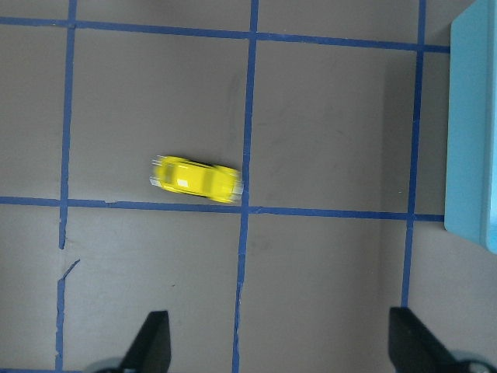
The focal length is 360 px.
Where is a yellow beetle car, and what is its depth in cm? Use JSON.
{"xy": [216, 183], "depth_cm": 48.0}
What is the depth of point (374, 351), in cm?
52.1
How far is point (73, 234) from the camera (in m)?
0.492
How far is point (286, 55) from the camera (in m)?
0.496
